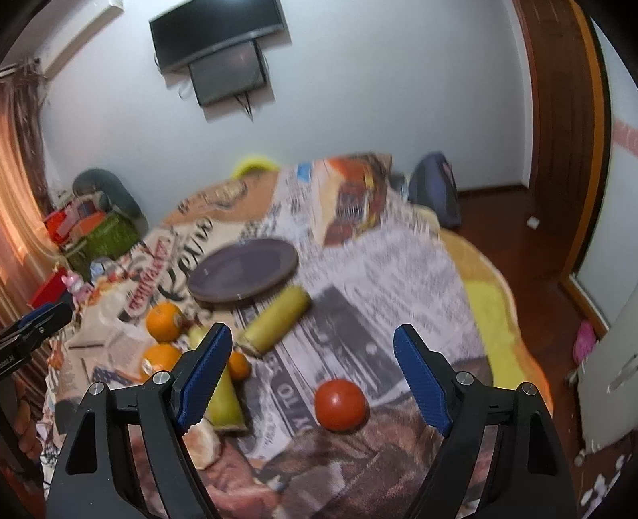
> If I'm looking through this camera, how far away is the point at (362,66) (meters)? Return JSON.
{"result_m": 1.054}
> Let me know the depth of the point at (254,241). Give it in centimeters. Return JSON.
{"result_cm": 47.8}
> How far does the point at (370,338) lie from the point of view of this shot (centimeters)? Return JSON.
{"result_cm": 26.6}
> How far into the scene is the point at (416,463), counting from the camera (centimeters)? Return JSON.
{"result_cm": 14.7}
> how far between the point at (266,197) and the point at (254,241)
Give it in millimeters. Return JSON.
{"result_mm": 213}
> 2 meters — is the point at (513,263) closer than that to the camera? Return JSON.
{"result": true}
